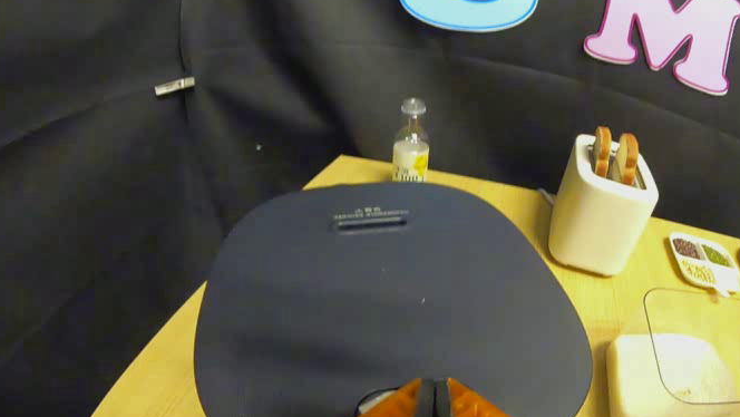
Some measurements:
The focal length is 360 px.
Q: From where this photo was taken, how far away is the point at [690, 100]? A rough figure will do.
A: 47 cm
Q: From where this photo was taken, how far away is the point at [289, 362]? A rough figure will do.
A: 16 cm
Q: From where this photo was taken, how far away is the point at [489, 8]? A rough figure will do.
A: 55 cm
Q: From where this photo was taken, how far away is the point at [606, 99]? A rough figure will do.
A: 56 cm
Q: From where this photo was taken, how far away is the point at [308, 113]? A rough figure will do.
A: 77 cm
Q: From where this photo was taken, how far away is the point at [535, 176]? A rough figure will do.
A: 69 cm
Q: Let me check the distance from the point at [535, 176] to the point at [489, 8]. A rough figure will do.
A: 41 cm
